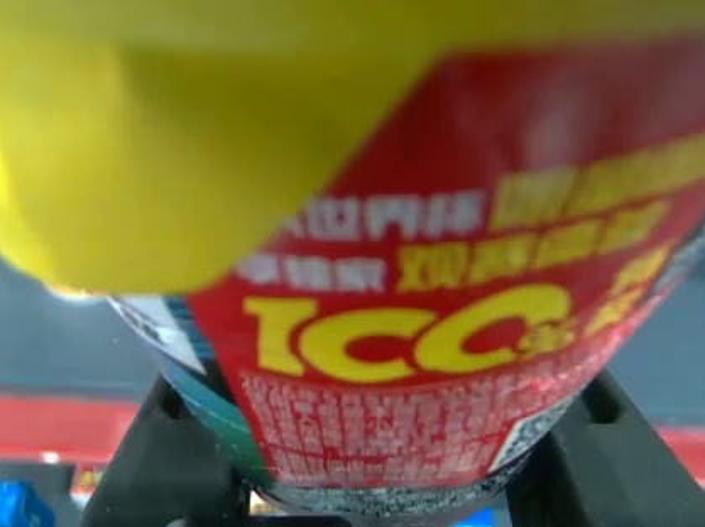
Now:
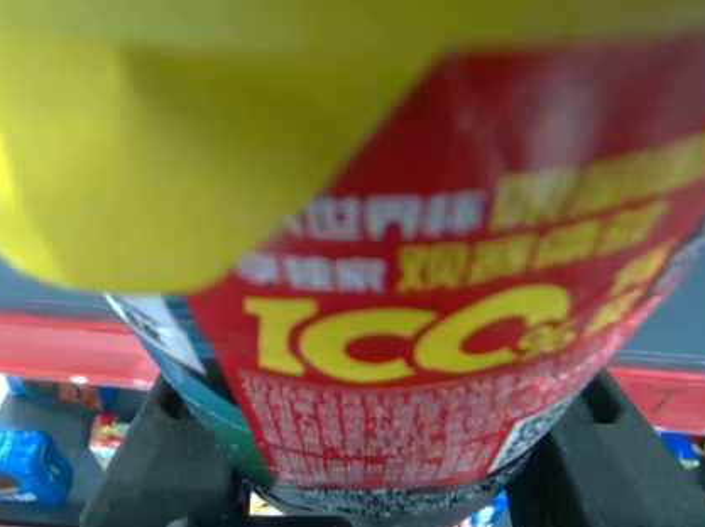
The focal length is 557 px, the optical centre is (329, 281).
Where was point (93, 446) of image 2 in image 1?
[75, 493]
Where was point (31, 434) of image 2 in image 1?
[10, 485]
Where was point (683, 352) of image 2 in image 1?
[652, 408]
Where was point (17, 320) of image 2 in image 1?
out of view
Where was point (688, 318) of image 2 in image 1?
[656, 371]
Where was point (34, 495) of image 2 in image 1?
out of view
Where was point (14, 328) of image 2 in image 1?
out of view
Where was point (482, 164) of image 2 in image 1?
on the gripper
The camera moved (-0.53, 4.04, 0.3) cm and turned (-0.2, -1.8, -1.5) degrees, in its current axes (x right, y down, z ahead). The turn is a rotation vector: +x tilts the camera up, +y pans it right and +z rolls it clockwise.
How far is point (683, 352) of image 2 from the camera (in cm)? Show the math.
Same point in image 1: (652, 408)
Lens distortion: small
With the camera's turn undone = (652, 408) rotated by (0.2, 1.8, 1.5) degrees = (672, 417)
Disparity in y = 417 - 352 = 65 px
Pixels from centre = 417 - 281 = 136 px
Depth = (focal length * move down - pixels from centre * move ahead) / disparity = (557 * 4.04 - 136 * 0.3) / 65 = (2250.28 - 40.8) / 65 = 2209.48 / 65 = 34.0 cm
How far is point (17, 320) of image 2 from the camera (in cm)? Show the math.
Same point in image 1: out of view, so can't triangulate
Depth by eye ≈ 31.6 cm
